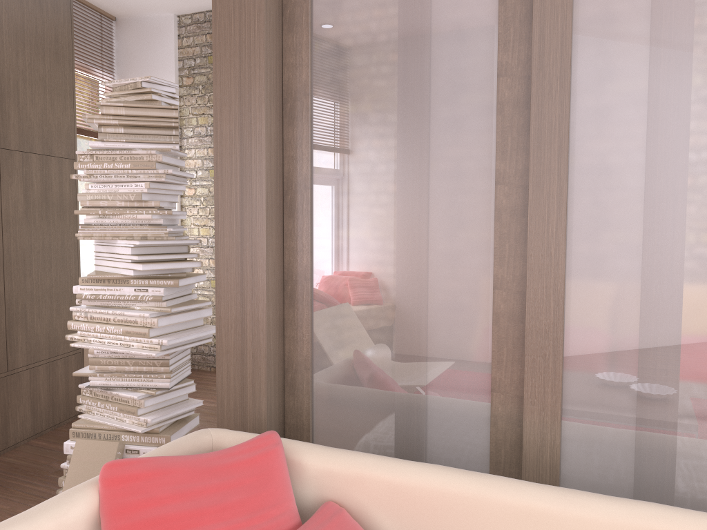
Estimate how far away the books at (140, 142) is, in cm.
304.7
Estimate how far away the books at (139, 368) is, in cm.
310.4
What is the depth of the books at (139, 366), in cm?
308.4
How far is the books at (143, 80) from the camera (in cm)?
302.5
